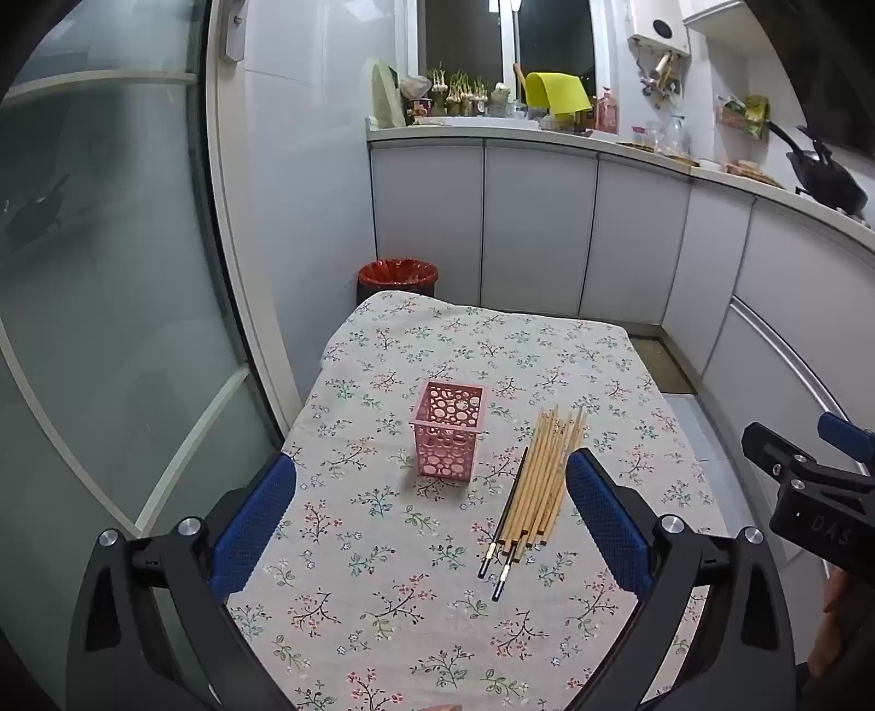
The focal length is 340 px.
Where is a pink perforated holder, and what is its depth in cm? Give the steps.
Position in the image: (451, 411)
Edge pixels: (439, 476), (452, 382)
Size in the image = √((452 − 439)² + (476 − 382)²) = 95 px
Actual size ≈ 11.7 cm
Distance from the camera = focal length × actual size ÷ size in the image = 340 × 11.7 ÷ 95 = 41.9 cm
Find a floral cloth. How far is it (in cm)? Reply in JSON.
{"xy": [366, 606], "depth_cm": 26.2}
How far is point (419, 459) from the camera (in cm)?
39.2
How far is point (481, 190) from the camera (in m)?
1.030
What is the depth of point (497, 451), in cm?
43.5
